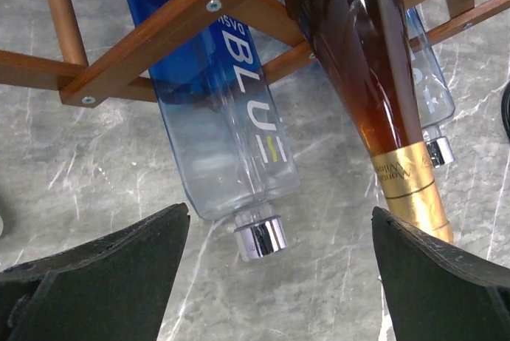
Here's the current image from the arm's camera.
Q: The blue bottle at x=224, y=126 is to the right of the end effector, true?
A: nope
Q: Should the TCP slide left or right to align with the silver cap at x=261, y=240?
A: left
Q: Still short of the blue bottle at x=224, y=126 after the jaws advance 9.4 cm straight ahead?
A: nope
